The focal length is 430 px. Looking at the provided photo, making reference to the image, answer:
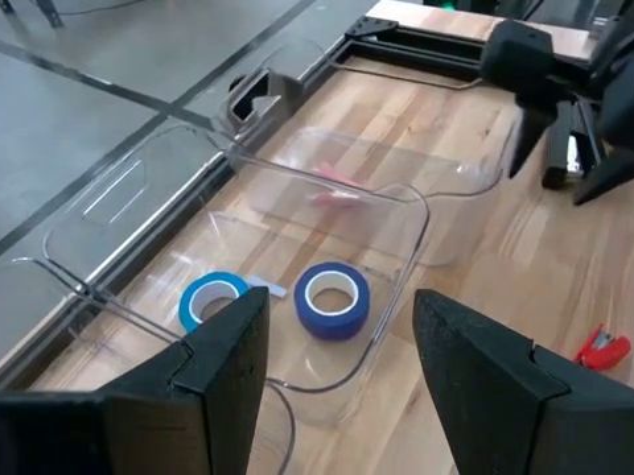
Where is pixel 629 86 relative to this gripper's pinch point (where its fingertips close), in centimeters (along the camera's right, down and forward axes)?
(16.4, -10.3, 12.7)

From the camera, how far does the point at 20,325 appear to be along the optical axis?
36.7 cm

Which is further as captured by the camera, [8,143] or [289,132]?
[8,143]

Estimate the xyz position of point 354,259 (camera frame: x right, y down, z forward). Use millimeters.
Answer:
(35, 21, 408)

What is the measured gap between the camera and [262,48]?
249.6 cm

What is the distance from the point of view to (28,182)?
1.865m

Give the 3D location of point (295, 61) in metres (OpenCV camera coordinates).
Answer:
(-0.030, -0.243, 0.589)

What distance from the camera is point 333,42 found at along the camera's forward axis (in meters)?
0.632

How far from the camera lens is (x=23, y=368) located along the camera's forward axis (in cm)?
34.7

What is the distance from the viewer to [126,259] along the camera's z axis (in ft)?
1.341

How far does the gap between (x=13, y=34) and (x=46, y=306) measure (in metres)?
3.452

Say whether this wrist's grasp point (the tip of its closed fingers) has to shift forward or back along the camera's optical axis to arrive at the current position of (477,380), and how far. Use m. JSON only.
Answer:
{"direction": "back", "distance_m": 0.033}

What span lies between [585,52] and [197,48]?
2416mm

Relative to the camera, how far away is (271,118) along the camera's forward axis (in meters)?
0.539

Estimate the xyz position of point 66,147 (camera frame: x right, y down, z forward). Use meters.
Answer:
(-1.203, -0.435, 2.012)

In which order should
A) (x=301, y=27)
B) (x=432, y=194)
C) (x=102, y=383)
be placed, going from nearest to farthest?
1. (x=102, y=383)
2. (x=432, y=194)
3. (x=301, y=27)

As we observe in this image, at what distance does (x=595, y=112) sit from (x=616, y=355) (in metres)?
0.284

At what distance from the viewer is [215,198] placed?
1.548 feet

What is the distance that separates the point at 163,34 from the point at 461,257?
2.879m

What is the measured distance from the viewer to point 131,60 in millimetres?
2529

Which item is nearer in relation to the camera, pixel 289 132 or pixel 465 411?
pixel 465 411

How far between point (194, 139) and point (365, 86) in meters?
0.263

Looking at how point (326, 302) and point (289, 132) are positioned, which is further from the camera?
point (289, 132)

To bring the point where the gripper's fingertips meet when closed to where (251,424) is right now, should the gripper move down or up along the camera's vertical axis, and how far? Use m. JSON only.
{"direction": "down", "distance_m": 0.018}

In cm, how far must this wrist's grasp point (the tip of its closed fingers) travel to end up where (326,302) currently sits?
25.6

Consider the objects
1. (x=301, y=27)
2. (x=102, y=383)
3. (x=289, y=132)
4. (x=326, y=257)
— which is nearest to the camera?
(x=102, y=383)

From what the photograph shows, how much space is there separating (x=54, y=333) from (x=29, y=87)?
2679 millimetres
